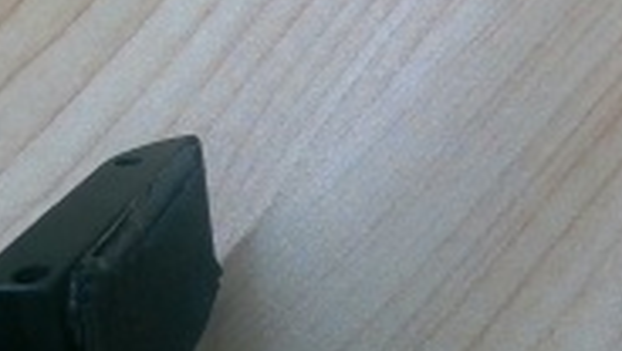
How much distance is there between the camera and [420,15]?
0.122 m

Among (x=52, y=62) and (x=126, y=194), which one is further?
(x=52, y=62)

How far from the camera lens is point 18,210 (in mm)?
116

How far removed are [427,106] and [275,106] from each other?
2.4 cm

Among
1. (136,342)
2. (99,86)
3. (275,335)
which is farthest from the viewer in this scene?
(99,86)

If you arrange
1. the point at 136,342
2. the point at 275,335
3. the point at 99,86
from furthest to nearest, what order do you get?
the point at 99,86
the point at 275,335
the point at 136,342

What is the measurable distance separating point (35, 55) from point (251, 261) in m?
0.053

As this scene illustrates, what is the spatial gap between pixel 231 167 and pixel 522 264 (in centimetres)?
4.6

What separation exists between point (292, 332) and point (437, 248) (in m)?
0.023

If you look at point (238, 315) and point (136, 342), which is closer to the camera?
point (136, 342)

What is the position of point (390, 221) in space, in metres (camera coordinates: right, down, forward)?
(0.012, 0.007, 0.106)

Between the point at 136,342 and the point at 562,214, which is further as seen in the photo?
the point at 562,214

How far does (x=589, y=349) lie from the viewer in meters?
0.093

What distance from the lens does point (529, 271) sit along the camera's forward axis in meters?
0.099

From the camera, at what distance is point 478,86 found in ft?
0.374

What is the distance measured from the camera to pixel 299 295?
0.103 m

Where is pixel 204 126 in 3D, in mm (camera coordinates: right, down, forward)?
(-16, -8, 118)

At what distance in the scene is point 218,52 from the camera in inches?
4.88

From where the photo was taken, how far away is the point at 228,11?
0.418 feet

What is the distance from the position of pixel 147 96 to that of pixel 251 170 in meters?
0.022

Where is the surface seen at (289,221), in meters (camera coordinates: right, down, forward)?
(-0.003, 0.007, 0.108)

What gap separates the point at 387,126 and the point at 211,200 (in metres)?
0.029

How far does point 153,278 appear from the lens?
0.076 m
